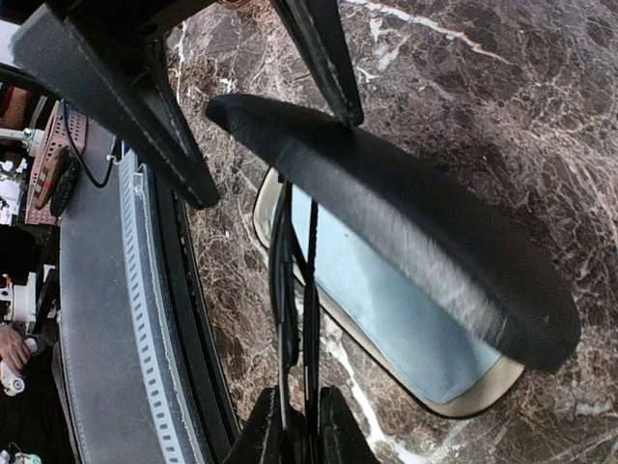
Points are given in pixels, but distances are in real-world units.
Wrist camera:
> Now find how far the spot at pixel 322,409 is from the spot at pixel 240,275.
147mm
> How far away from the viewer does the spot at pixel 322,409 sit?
75mm
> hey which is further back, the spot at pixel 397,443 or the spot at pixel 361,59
The spot at pixel 361,59
